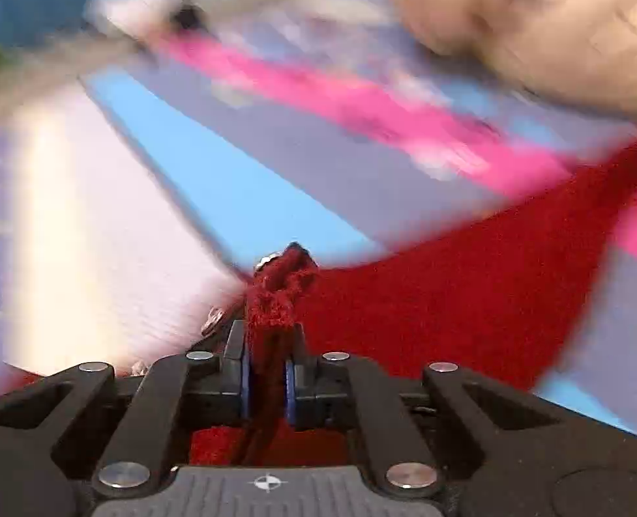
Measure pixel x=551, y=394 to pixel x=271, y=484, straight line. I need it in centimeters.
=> 23.5 cm
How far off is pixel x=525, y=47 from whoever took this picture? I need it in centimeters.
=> 52.5 cm
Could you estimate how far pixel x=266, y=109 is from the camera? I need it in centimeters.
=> 69.8 cm
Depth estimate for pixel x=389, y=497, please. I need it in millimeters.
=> 58 mm
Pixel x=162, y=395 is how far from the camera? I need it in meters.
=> 0.080 m
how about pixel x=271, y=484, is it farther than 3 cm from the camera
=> Yes
